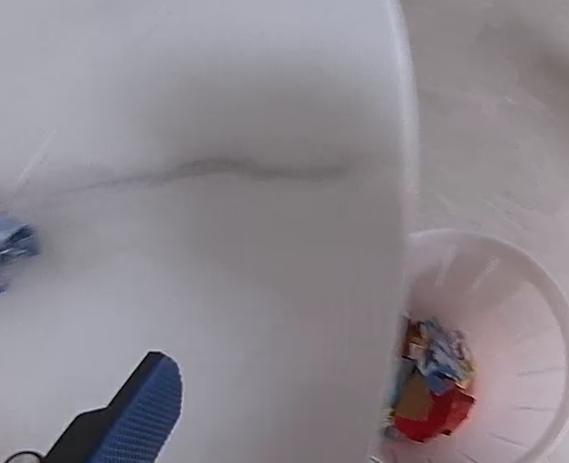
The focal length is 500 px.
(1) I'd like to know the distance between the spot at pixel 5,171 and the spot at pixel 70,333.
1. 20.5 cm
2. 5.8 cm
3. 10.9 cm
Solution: 3
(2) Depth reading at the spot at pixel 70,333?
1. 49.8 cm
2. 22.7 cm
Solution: 2
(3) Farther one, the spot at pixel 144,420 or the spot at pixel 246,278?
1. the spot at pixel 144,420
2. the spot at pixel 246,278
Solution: 2
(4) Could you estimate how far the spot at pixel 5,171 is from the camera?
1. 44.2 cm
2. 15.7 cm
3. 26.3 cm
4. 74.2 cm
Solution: 3
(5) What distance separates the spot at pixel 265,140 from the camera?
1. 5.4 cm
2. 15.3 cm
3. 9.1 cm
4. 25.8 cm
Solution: 4
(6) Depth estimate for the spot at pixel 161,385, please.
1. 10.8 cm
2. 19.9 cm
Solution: 1
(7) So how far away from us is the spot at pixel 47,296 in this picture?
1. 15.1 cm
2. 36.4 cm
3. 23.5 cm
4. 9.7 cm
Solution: 3
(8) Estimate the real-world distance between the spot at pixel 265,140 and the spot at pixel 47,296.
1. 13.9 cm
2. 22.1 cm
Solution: 1
